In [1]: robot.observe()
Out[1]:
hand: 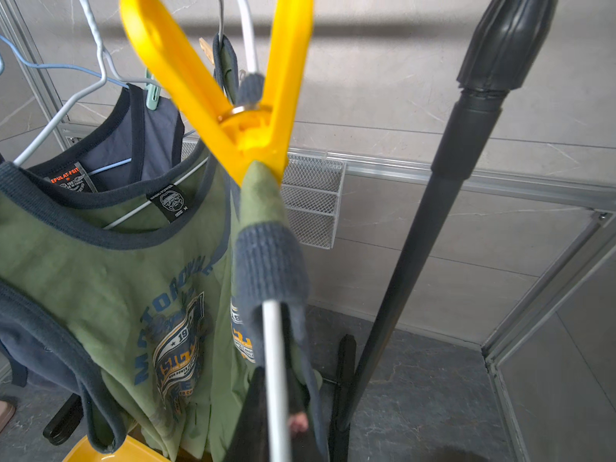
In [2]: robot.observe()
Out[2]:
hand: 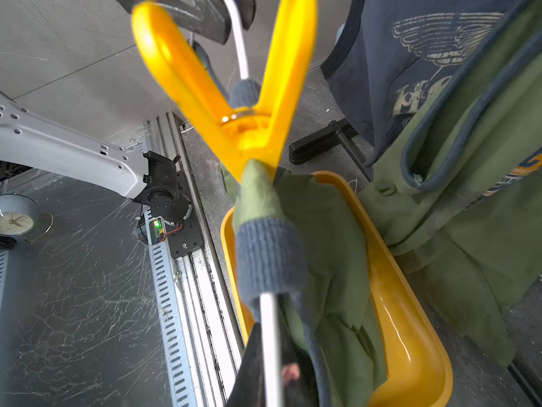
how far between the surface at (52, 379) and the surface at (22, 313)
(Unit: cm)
15.8 cm

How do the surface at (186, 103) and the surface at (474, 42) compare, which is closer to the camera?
The surface at (186, 103)

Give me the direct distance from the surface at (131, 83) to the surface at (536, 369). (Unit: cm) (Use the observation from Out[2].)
92.1 cm

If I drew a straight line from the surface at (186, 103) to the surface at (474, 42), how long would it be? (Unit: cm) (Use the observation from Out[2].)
28.0 cm

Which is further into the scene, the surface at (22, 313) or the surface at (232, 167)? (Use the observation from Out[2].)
The surface at (22, 313)

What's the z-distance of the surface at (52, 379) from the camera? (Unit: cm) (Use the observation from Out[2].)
41.5 cm

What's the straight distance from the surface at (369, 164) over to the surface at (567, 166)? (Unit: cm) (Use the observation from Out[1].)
30.8 cm

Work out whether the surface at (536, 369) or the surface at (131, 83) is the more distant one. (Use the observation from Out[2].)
The surface at (131, 83)

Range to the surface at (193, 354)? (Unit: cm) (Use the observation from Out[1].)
41.9 cm

